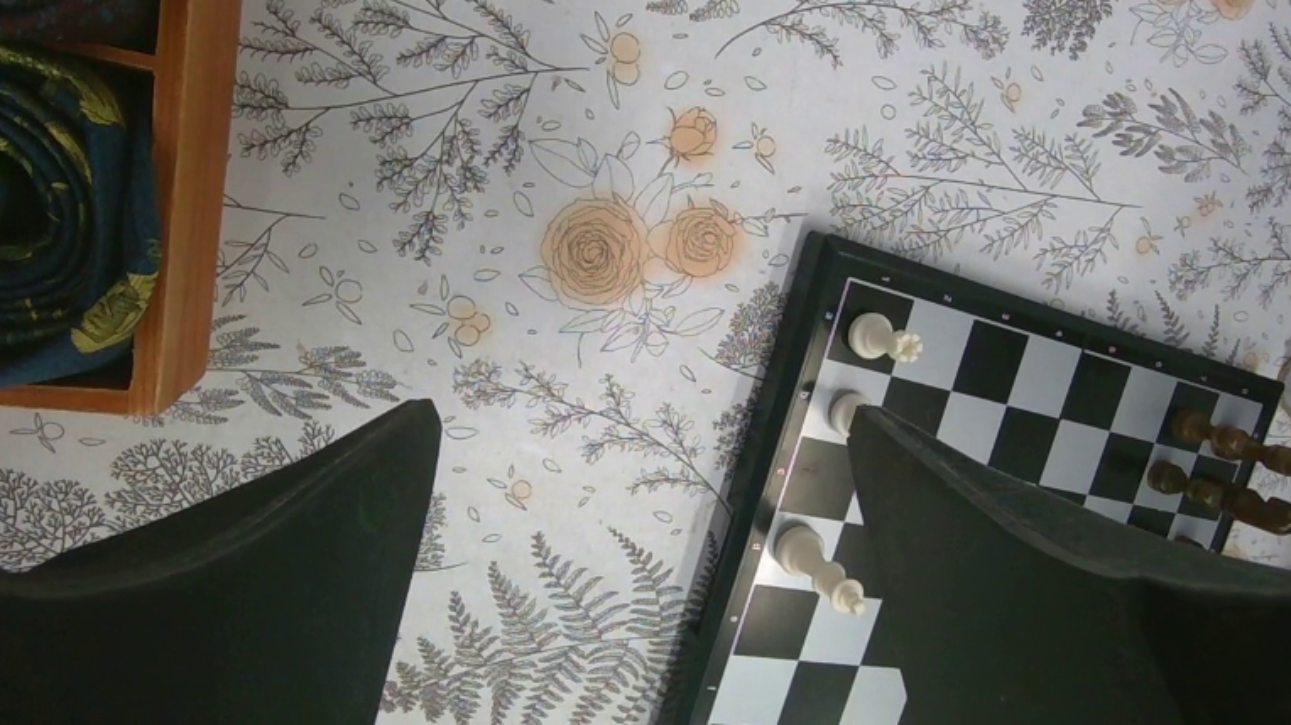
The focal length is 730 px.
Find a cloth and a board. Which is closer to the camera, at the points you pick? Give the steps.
Cloth: pixel (49, 227), depth ≈ 18.2 cm
Board: pixel (1050, 394), depth ≈ 32.0 cm
Depths: 18.2 < 32.0
Answer: cloth
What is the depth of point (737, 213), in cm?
27.7
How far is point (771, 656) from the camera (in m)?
0.30
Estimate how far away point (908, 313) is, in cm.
28.9
